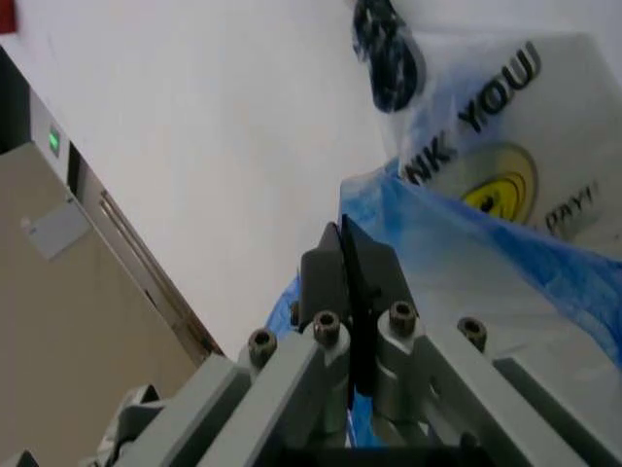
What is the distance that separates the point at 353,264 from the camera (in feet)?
0.374

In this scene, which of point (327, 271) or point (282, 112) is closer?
point (327, 271)

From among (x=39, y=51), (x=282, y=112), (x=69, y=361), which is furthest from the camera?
(x=69, y=361)

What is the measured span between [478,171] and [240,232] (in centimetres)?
47.6

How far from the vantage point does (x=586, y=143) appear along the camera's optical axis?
34.9 cm

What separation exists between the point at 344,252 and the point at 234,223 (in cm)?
59.9

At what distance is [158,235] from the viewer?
0.855m

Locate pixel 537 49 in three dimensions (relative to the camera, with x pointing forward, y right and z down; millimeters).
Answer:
(339, 250, -153)

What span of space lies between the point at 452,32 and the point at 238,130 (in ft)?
1.235

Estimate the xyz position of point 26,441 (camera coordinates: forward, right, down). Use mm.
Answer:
(1654, -1498, 813)

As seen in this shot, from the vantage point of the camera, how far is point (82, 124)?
2.723ft

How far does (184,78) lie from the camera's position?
60.7cm

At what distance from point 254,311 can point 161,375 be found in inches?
67.42

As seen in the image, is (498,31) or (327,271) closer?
(327,271)

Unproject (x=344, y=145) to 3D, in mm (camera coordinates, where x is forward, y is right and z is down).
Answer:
(500, 57, -108)

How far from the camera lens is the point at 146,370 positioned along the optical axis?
208.7cm

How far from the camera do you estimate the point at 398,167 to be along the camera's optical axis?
0.431 metres

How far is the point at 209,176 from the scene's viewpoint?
678mm

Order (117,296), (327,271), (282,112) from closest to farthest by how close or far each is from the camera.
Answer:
1. (327,271)
2. (282,112)
3. (117,296)

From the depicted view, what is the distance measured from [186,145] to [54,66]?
0.438 m

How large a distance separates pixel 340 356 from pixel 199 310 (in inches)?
34.85

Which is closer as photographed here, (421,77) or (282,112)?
(421,77)

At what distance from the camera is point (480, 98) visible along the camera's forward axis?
14.54 inches
